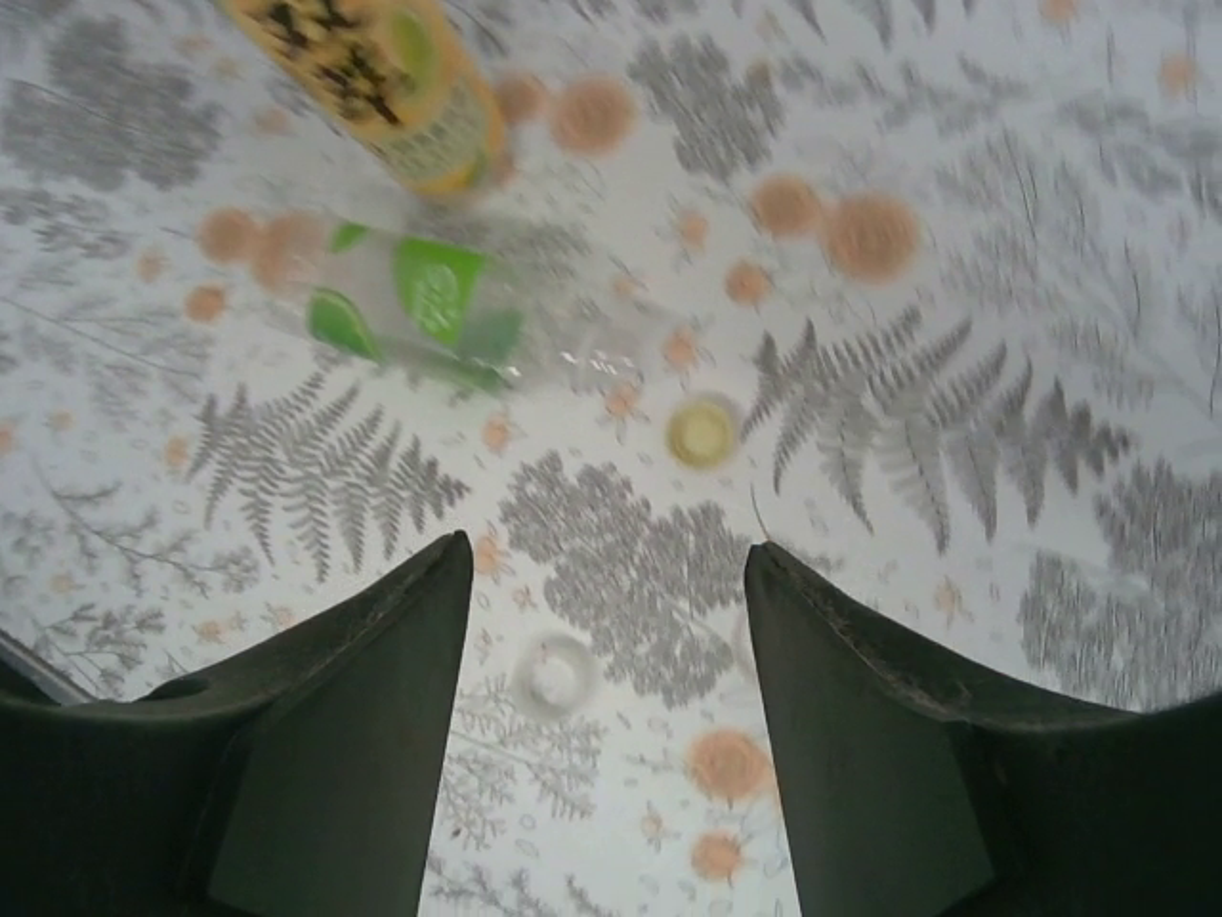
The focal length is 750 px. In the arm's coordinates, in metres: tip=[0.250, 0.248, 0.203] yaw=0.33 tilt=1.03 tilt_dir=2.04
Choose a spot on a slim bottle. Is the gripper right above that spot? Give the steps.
Slim bottle: pixel (388, 67)
Where the gripper would land: (708, 559)
Error right in the picture ≈ -0.102 m
Error up in the picture ≈ 0.177 m
Picture right, in the arm's axes = (cos(yaw), sin(yaw)) = (cos(0.33), sin(0.33)) = (0.946, 0.324)
Picture up, in the arm's axes = (-sin(yaw), cos(yaw)) = (-0.324, 0.946)
Move = error right × picture right + error up × picture up = -0.102 × (0.946, 0.324) + 0.177 × (-0.324, 0.946) = (-0.154, 0.134) m
New position = tip + move = (0.250, 0.248) + (-0.154, 0.134) = (0.096, 0.382) m
Length of the move = √((-0.154)² + 0.134²) = 0.204 m
Lined up (within 0.02 m)? 0.204 ≥ 0.02, so no
